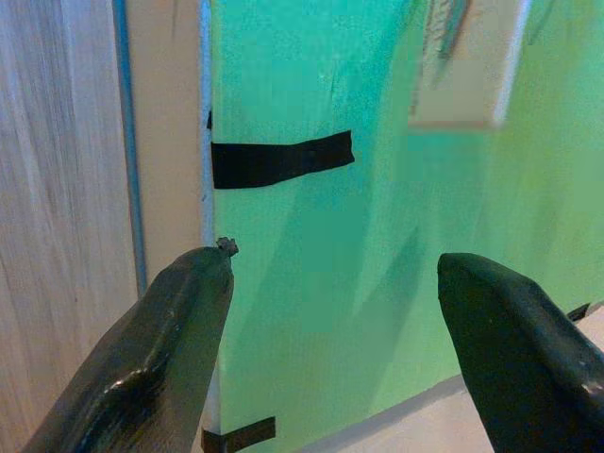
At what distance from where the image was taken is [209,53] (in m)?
0.116

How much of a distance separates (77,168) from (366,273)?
0.237 m

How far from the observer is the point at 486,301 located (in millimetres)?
77

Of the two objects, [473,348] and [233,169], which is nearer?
[473,348]

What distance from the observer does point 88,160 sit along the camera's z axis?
0.953 feet

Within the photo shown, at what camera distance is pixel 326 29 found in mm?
131

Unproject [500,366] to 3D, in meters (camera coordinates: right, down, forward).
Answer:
(0.037, 0.026, 0.072)

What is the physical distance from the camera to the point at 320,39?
0.131 metres

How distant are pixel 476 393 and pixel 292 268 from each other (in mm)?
90

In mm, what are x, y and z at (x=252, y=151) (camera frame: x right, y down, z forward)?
(-17, -26, 132)

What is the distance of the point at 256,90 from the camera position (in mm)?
126

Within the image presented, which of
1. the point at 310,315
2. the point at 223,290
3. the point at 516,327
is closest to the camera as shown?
the point at 516,327

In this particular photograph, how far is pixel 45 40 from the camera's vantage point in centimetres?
25.0

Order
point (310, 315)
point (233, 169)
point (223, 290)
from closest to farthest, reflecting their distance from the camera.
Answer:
point (223, 290), point (233, 169), point (310, 315)

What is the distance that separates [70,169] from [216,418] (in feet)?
0.711

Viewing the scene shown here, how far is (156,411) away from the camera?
5.9 cm

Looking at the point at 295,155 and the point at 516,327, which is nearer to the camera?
the point at 516,327

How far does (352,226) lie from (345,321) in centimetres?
5.2

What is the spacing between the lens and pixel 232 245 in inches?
5.56

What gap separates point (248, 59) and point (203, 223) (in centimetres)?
5.7

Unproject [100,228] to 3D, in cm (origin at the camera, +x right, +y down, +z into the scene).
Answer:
(-16.6, 0.1, 31.4)

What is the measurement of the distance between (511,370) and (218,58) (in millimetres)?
112

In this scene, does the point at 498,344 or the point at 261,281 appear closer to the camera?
the point at 498,344
